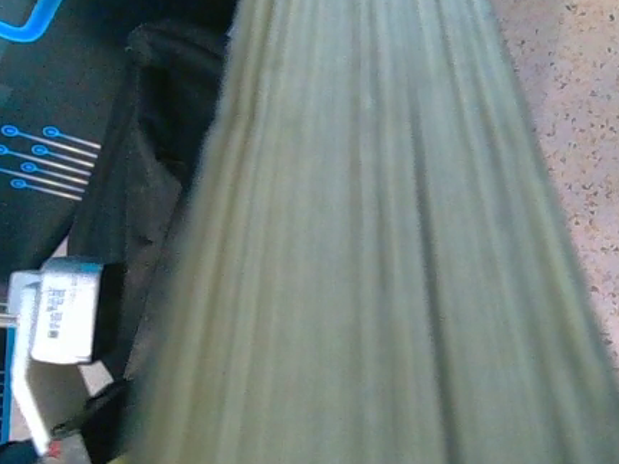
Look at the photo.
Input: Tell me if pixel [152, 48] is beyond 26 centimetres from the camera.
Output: yes
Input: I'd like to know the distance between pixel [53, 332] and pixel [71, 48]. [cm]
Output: 44.8
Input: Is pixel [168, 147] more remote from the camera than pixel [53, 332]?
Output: yes
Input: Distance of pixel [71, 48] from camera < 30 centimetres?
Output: no
